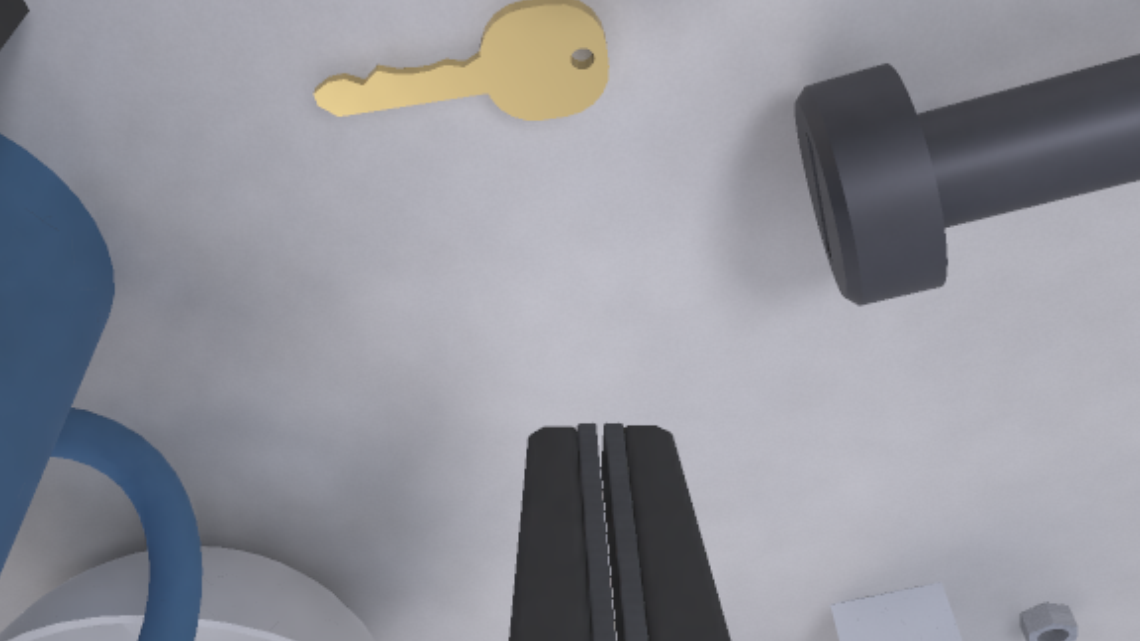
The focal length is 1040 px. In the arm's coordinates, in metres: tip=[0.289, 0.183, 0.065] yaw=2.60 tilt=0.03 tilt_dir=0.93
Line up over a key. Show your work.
Key: at (503, 68)
Where the gripper would land: (572, 121)
Gap right in the picture ≈ -0.012 m
Gap up in the picture ≈ 0.013 m
Picture right, in the arm's axes = (cos(yaw), sin(yaw)) = (cos(2.60), sin(2.60)) = (-0.857, 0.516)
Picture up, in the arm's axes = (-sin(yaw), cos(yaw)) = (-0.516, -0.857)
Move = gap right × picture right + gap up × picture up = -0.012 × (-0.857, 0.516) + 0.013 × (-0.516, -0.857) = (0.004, -0.017) m
Goal = tip + move = (0.289, 0.183) + (0.004, -0.017) = (0.293, 0.166) m
Distance to move = √(0.004² + (-0.017)²) = 0.017 m
Lined up to begin with (within 0.02 m)? 0.017 < 0.02, so yes
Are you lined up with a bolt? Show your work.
Bolt: at (1047, 139)
Where the gripper would land: (572, 121)
Gap right in the picture ≈ 0.071 m
Gap up in the picture ≈ 0.012 m
Picture right, in the arm's axes = (cos(yaw), sin(yaw)) = (cos(2.60), sin(2.60)) = (-0.857, 0.516)
Picture up, in the arm's axes = (-sin(yaw), cos(yaw)) = (-0.516, -0.857)
Move = gap right × picture right + gap up × picture up = 0.071 × (-0.857, 0.516) + 0.012 × (-0.516, -0.857) = (-0.067, 0.026) m
Goal = tip + move = (0.289, 0.183) + (-0.067, 0.026) = (0.222, 0.209) m
Distance to move = √((-0.067)² + 0.026²) = 0.072 m
Lined up (within 0.02 m)? 0.072 ≥ 0.02, so no
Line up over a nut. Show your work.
Nut: at (1047, 626)
Where the gripper would land: (572, 121)
Gap right in the picture ≈ 0.135 m
Gap up in the picture ≈ -0.159 m
Picture right, in the arm's axes = (cos(yaw), sin(yaw)) = (cos(2.60), sin(2.60)) = (-0.857, 0.516)
Picture up, in the arm's axes = (-sin(yaw), cos(yaw)) = (-0.516, -0.857)
Move = gap right × picture right + gap up × picture up = 0.135 × (-0.857, 0.516) + (-0.159) × (-0.516, -0.857) = (-0.034, 0.206) m
Goal = tip + move = (0.289, 0.183) + (-0.034, 0.206) = (0.255, 0.389) m
Distance to move = √((-0.034)² + 0.206²) = 0.209 m
Lined up to begin with (within 0.02 m)? 0.209 ≥ 0.02, so no
